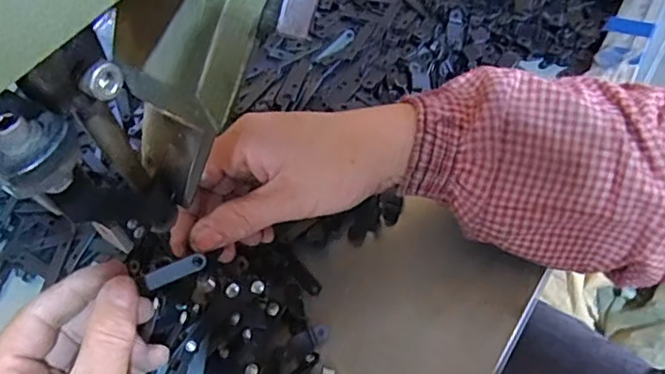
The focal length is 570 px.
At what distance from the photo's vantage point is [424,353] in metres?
0.326

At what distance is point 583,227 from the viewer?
12.25 inches

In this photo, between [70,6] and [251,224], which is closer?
[70,6]

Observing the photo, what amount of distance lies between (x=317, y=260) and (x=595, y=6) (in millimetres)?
302

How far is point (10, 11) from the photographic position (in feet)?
0.453

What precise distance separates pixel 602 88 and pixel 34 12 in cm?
28.9

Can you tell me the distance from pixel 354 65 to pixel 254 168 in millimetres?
177

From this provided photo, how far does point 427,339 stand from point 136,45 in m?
0.221

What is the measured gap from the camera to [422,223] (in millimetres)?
376

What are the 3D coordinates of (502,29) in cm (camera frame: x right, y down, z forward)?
(13.5, -12.4, 45.3)

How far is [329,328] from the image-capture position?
1.111ft

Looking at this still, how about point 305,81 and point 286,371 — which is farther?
point 305,81

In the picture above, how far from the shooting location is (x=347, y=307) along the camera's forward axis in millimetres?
348

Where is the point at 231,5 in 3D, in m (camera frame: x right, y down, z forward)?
(-0.035, -0.064, 0.201)

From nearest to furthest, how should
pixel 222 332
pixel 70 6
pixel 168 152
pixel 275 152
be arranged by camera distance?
pixel 70 6
pixel 168 152
pixel 275 152
pixel 222 332

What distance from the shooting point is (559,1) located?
0.465 m

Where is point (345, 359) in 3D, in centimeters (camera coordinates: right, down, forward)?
(0.7, 9.8, 32.6)

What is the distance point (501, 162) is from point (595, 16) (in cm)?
22.6

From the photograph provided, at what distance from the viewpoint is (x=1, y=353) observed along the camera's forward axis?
244 mm

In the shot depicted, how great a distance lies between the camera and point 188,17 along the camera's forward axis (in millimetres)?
212

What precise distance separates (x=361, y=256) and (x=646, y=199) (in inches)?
6.52

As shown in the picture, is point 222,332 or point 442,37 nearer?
point 222,332

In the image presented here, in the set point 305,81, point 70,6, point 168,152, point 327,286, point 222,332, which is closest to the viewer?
point 70,6
